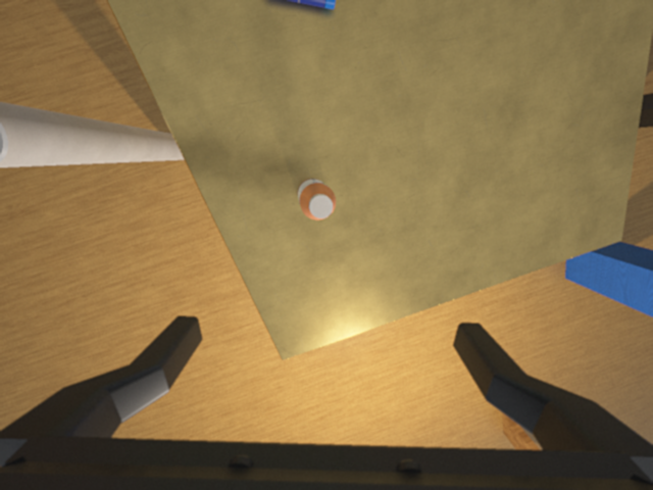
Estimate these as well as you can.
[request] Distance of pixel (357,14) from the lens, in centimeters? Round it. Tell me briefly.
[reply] About 36 cm from the camera.
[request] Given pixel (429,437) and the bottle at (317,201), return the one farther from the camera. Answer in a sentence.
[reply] Pixel (429,437) sits farther back.
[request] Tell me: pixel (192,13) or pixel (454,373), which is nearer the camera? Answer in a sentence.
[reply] It's pixel (192,13).
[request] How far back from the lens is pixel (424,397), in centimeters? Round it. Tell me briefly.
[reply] Looks like 175 cm.
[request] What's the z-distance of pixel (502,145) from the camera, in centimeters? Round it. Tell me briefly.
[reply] Roughly 46 cm.
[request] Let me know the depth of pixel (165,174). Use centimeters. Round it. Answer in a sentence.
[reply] The depth is 106 cm.
